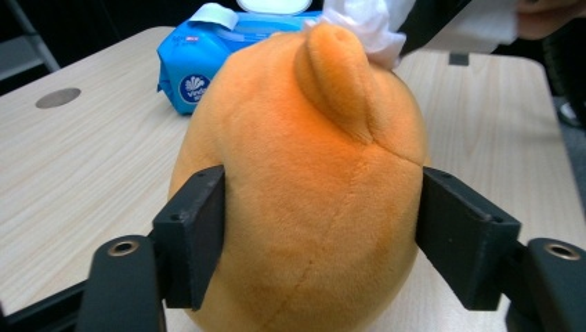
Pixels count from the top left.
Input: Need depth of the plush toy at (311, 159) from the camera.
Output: roughly 3.1in
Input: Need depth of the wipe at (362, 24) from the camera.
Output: roughly 3.8in
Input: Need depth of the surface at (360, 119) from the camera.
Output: roughly 3.1in
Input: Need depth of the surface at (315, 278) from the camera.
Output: roughly 3.1in
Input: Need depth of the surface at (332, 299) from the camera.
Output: roughly 3.1in
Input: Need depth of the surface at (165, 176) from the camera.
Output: roughly 9.6in
